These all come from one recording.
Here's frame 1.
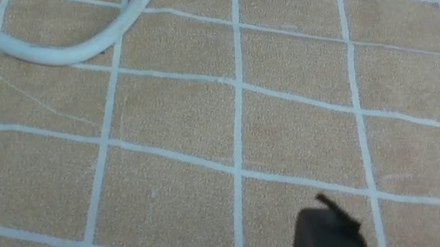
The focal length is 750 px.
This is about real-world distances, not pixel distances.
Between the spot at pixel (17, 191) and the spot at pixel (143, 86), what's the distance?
Around 0.07 m.

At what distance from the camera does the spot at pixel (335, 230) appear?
The camera is 0.11 m from the spot at pixel (335, 230).

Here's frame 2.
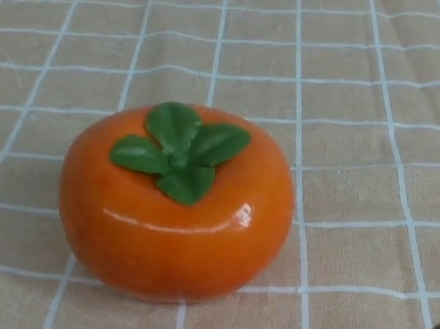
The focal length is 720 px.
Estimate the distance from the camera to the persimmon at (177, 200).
Around 0.25 m.

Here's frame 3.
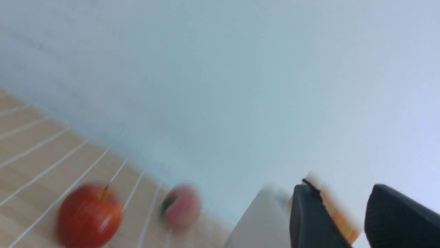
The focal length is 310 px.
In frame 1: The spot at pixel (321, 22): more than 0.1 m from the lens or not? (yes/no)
yes

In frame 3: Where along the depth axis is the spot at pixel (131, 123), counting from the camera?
I'd say 0.63 m.

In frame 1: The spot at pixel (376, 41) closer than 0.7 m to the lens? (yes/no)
yes

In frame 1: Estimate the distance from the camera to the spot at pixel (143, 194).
About 0.25 m from the camera.

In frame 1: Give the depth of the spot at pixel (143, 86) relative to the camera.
0.28 m, roughly.

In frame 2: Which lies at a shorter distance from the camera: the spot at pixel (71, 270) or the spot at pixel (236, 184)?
It's the spot at pixel (236, 184).

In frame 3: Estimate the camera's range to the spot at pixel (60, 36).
Around 0.59 m.

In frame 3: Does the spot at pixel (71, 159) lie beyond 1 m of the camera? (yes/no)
no

